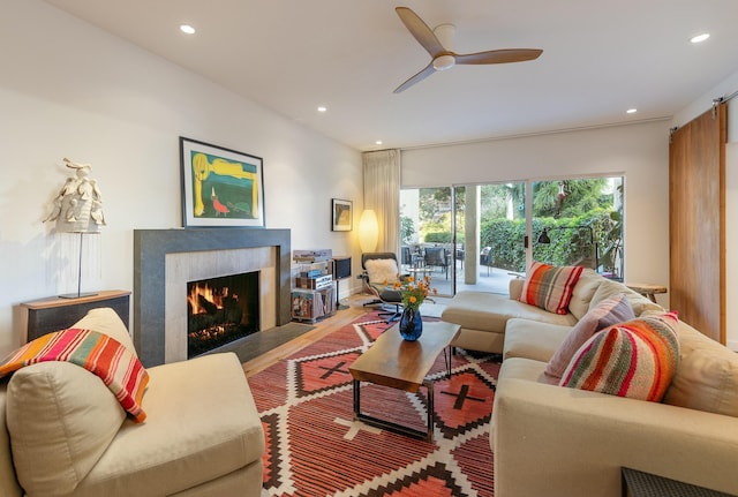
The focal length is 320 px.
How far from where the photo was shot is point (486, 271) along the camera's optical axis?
6.13 metres

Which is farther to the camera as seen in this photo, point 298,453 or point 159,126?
point 159,126

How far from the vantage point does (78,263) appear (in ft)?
7.73

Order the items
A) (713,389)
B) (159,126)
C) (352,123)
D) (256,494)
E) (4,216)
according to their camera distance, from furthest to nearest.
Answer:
(352,123) → (159,126) → (4,216) → (256,494) → (713,389)

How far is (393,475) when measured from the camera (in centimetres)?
165

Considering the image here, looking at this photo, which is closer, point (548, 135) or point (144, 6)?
point (144, 6)

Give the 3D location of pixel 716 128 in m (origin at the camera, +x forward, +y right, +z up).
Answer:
(3.38, 3.65, 1.26)

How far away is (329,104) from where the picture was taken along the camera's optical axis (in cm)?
397

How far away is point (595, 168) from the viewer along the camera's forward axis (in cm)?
486

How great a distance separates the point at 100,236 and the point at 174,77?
1.60 metres

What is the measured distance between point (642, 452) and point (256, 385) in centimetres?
243

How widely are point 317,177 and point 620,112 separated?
4.28 metres

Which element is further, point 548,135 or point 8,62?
point 548,135

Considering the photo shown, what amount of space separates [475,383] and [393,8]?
288cm

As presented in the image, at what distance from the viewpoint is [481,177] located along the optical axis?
18.3 ft

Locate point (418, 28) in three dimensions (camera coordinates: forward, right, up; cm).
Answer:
(211, 32, 144)

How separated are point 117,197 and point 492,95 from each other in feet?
12.6

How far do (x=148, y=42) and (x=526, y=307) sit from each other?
4.18m

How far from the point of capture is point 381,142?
572 cm

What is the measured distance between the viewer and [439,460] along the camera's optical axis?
176 cm

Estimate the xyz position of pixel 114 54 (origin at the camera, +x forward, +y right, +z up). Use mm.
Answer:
(2541, -2007, 1529)

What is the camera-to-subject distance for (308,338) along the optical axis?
3.71 metres

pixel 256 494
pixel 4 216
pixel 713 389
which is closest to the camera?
pixel 713 389
